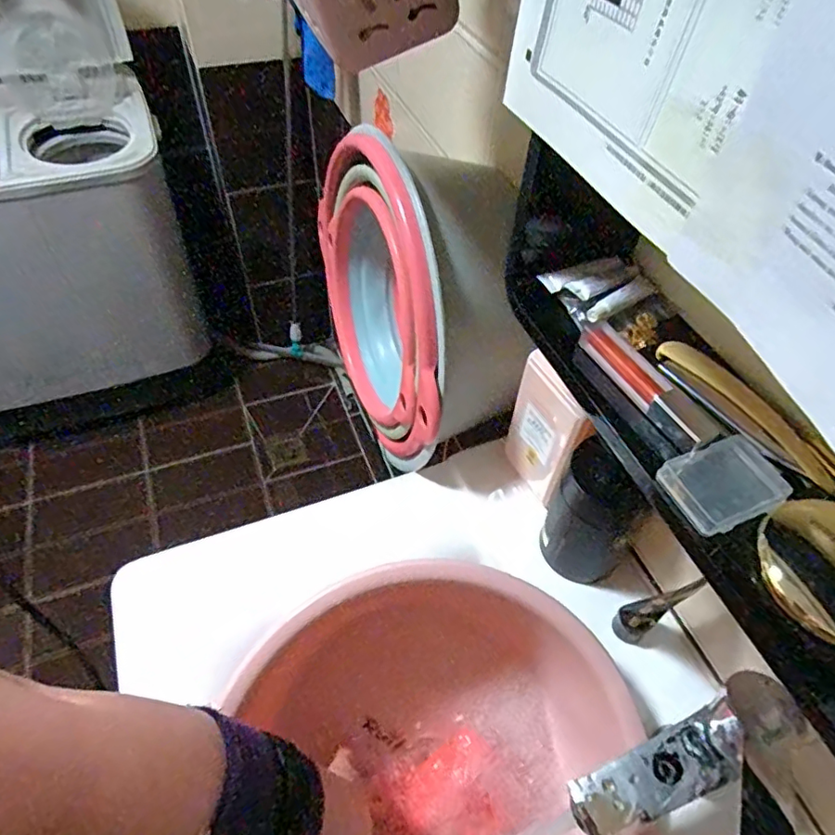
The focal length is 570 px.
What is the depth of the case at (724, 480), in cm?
32.6
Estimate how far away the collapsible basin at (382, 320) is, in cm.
66.4
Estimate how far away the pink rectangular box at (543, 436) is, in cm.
57.5
